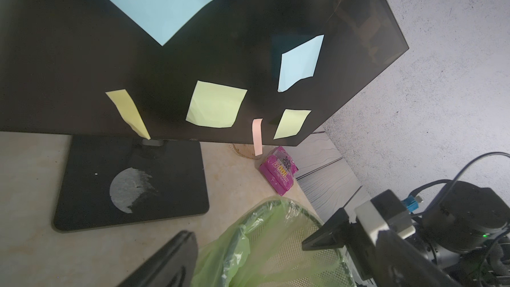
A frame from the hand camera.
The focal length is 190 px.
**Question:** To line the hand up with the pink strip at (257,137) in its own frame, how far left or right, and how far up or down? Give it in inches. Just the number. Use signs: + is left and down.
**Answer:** 1.6, 4.5

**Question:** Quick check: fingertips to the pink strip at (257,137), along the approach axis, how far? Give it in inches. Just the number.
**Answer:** 11.0

